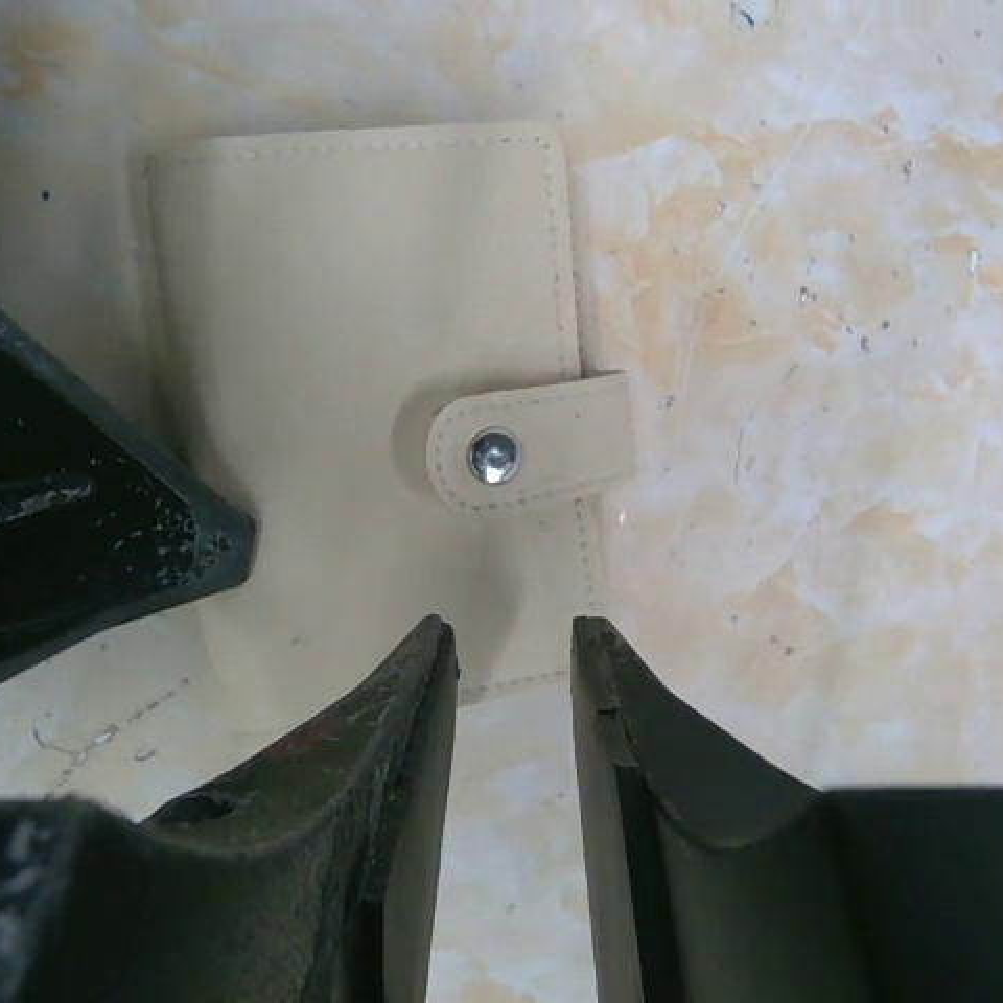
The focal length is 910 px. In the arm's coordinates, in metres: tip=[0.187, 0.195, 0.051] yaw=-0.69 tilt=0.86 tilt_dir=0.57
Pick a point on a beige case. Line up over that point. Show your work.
Beige case: pixel (364, 249)
Going straight down, the gripper lands at: (464, 601)
Error right in the picture: about -0.021 m
Error up in the picture: about 0.065 m
Picture right, in the arm's axes = (cos(yaw), sin(yaw)) = (cos(-0.69), sin(-0.69)) = (0.771, -0.637)
Picture up, in the arm's axes = (-sin(yaw), cos(yaw)) = (0.637, 0.771)
Move = error right * picture right + error up * picture up = -0.021 * (0.771, -0.637) + 0.065 * (0.637, 0.771) = (0.025, 0.063) m
New position = tip + move = (0.187, 0.195) + (0.025, 0.063) = (0.212, 0.258) m
Distance to move = sqrt(0.025^2 + 0.063^2) = 0.068 m
Lined up already (within 0.02 m)? 0.068 >= 0.02, so no
